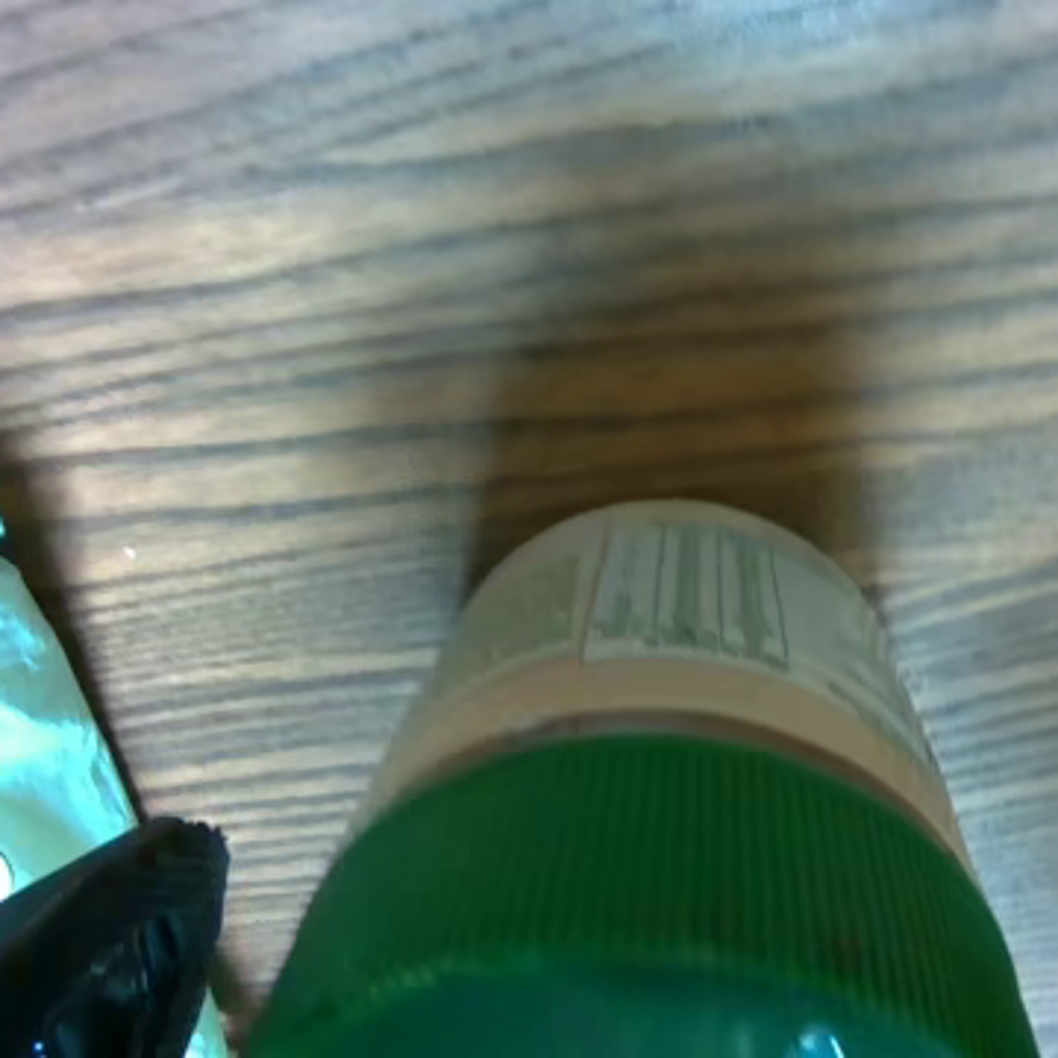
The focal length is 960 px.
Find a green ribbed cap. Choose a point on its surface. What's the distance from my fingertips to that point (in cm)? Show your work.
Where the fingertips would meet: pixel (663, 875), depth: about 9.5 cm
Green ribbed cap: pixel (656, 853), depth: about 6.5 cm
Ahead = object depth - fingertip depth = 6.5 - 9.5 = -3.0 cm
Right of the fingertips: about 0.0 cm
Down from the fingertips: about -1.3 cm
Straight-line distance = sqrt(ahead^2 + right^2 + down^2) = sqrt((-3.0)^2 + 0.0^2 + (-1.3)^2) = 3.3 cm
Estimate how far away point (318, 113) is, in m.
0.12
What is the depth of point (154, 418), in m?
0.13
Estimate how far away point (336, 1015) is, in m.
0.06
